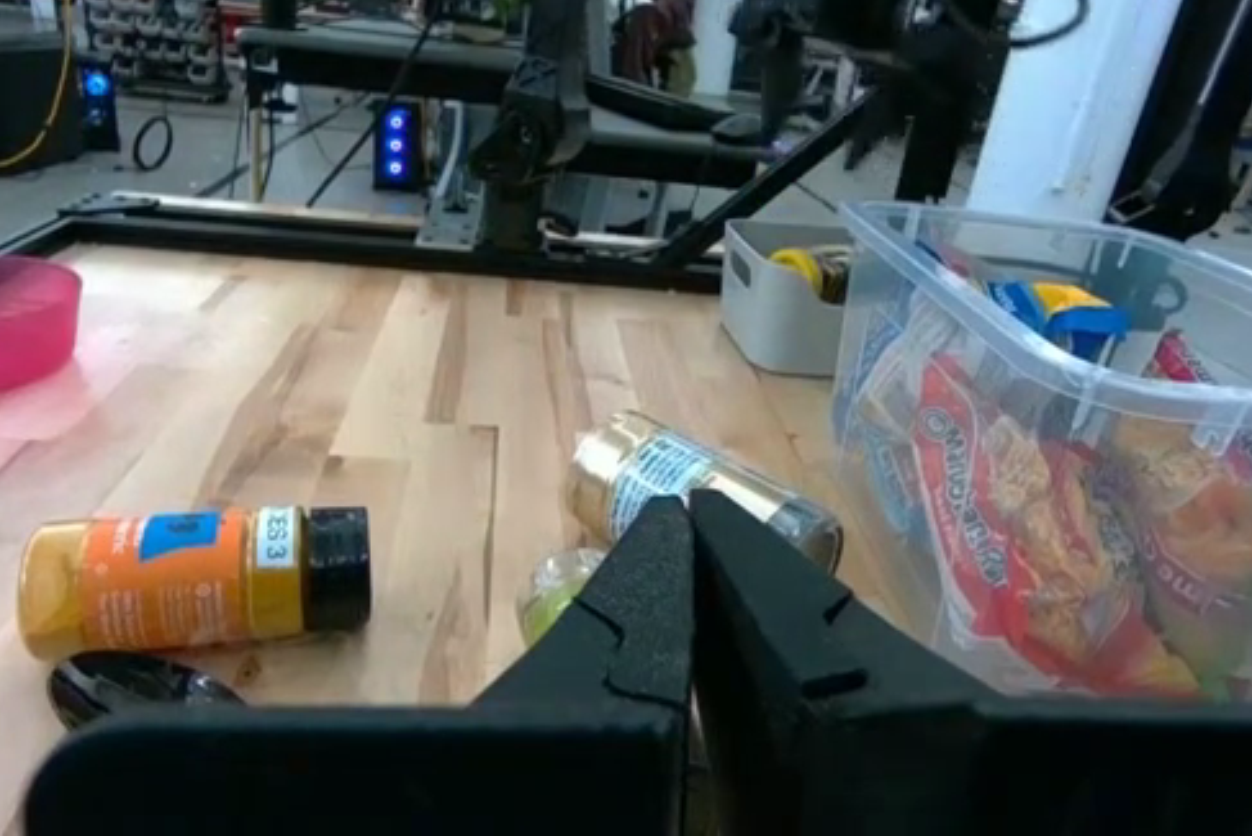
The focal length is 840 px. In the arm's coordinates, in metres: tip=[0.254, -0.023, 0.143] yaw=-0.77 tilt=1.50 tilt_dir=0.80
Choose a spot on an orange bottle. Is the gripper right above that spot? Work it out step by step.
Orange bottle: pixel (194, 572)
Going straight down, the gripper lands: below the picture
Gap right in the picture ≈ -0.137 m
Gap up in the picture ≈ 0.135 m
Picture right, in the arm's axes = (cos(yaw), sin(yaw)) = (cos(-0.77), sin(-0.77)) = (0.718, -0.696)
Picture up, in the arm's axes = (-sin(yaw), cos(yaw)) = (0.696, 0.718)
Move = gap right × picture right + gap up × picture up = -0.137 × (0.718, -0.696) + 0.135 × (0.696, 0.718) = (-0.004, 0.192) m
Goal = tip + move = (0.254, -0.023) + (-0.004, 0.192) = (0.250, 0.169) m
Distance to move = √((-0.004)² + 0.192²) = 0.192 m
Lined up (within 0.02 m)? 0.192 ≥ 0.02, so no
